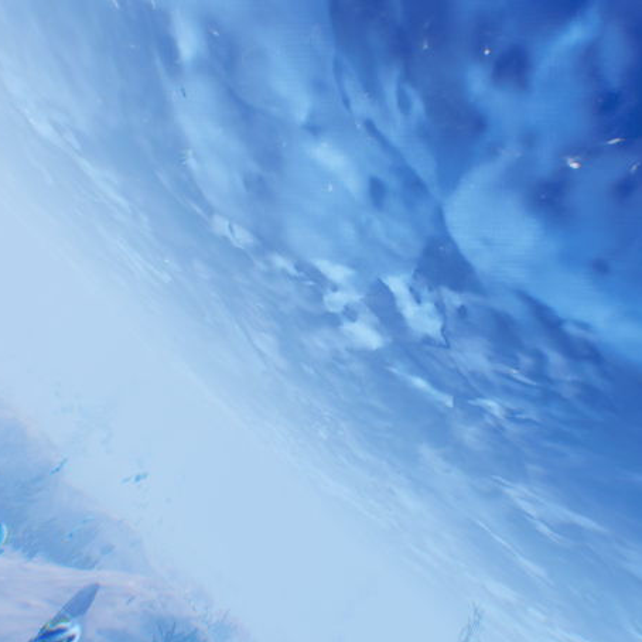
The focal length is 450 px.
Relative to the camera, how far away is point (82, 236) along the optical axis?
41.5 m

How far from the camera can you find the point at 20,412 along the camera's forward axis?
19595 millimetres

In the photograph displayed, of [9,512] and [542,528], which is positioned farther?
[542,528]

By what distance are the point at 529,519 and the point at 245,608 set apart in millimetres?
40679

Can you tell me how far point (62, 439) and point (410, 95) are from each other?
49699 mm

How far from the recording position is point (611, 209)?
6.67m

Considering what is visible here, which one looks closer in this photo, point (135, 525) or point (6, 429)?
point (6, 429)

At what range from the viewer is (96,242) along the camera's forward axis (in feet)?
127

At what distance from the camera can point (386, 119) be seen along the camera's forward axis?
8.56 m

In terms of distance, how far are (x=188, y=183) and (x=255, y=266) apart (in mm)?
4050

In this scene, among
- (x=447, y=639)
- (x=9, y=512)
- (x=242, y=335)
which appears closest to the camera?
(x=9, y=512)

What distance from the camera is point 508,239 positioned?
8569 millimetres

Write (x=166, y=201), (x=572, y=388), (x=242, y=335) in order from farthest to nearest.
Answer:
(x=242, y=335) → (x=166, y=201) → (x=572, y=388)

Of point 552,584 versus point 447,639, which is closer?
point 552,584

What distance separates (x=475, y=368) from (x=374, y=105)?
779 centimetres

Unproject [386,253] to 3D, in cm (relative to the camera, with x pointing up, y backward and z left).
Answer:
(182, -1179, -179)

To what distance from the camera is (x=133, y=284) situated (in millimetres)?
41095

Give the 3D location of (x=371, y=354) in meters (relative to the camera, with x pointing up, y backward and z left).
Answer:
(-1.18, -17.04, -1.96)

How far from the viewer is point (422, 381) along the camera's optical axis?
15.7m

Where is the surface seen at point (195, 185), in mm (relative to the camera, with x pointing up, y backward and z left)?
(5145, -17171, 4613)

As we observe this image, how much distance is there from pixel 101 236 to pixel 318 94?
31.4 metres

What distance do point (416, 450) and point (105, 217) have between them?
24262 millimetres

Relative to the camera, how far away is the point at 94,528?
2054cm
